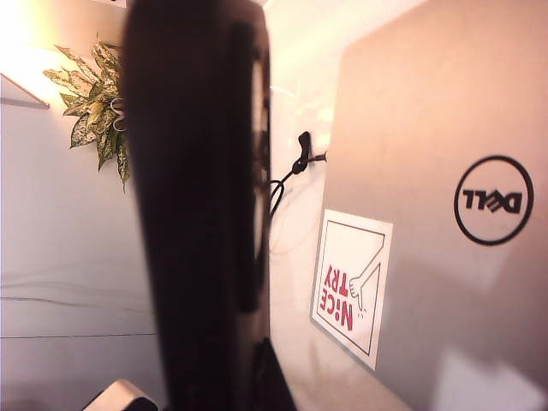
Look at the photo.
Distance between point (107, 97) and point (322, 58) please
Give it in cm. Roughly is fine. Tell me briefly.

Point (107, 97) and point (322, 58) sit about 76 centimetres from each other.

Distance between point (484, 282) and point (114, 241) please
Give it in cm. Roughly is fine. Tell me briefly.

Point (484, 282) and point (114, 241) sit about 100 centimetres from each other.

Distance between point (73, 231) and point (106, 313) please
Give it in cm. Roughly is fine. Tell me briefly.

Point (73, 231) and point (106, 313) sit about 22 centimetres from each other.

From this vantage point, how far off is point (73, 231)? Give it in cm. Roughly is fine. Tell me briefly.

The estimated depth of point (73, 231) from the camera is 97 centimetres.

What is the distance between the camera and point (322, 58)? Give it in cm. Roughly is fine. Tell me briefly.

Along the camera's viewing axis, point (322, 58) is 40 centimetres out.

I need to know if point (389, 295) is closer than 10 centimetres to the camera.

no

